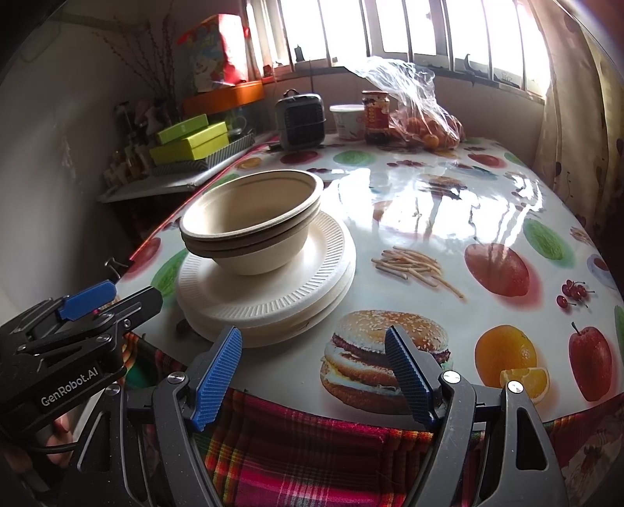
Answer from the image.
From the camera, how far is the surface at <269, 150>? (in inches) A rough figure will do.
It's about 22 inches away.
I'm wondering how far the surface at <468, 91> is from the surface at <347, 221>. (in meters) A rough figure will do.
0.71 meters or so.
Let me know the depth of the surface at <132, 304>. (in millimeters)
That's 113 millimeters.
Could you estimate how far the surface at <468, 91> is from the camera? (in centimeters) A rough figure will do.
I'd say 49 centimeters.
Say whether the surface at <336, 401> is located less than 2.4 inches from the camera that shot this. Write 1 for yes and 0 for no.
0
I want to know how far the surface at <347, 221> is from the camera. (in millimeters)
Approximately 283 millimeters.
